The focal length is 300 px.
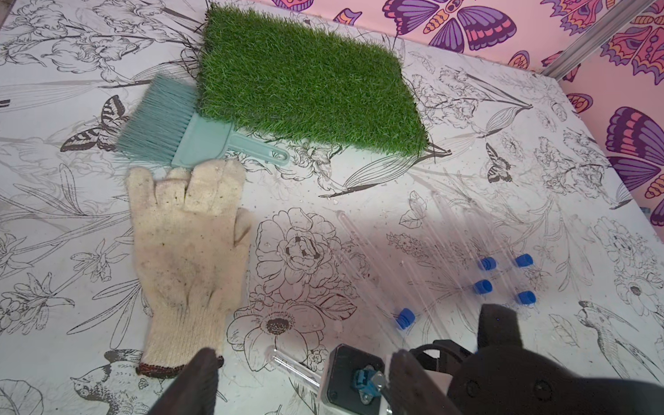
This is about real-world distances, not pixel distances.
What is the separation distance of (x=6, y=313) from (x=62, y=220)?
0.082m

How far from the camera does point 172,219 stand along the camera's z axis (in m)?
0.296

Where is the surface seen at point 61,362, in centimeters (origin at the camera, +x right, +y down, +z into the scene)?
(-21.9, 11.7, 22.9)

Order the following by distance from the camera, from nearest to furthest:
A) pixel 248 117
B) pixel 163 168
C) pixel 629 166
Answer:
1. pixel 163 168
2. pixel 248 117
3. pixel 629 166

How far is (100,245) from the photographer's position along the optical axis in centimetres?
27.2

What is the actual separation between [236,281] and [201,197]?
0.093m

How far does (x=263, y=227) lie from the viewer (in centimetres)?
34.5

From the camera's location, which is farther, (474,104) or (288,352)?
(474,104)

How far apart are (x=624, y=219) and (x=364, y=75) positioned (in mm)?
583

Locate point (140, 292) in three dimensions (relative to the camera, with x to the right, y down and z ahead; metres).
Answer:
(-0.180, 0.075, 0.270)

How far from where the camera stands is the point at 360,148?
1.498ft

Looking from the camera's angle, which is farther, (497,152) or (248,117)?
(497,152)

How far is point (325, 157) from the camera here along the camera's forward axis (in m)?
0.425

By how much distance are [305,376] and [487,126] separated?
54.9cm

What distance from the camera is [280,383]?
0.285 metres

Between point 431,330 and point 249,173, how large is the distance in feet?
0.923

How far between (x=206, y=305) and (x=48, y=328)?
12.5cm

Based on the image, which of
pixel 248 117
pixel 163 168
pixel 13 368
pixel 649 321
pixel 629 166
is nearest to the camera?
pixel 13 368

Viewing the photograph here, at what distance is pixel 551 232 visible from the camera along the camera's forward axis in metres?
0.538

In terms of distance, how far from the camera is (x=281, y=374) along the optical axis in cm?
28.9

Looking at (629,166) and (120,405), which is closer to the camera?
(120,405)

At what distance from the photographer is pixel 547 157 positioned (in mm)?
644

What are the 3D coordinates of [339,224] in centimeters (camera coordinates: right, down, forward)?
(0.7, 2.0, 38.5)
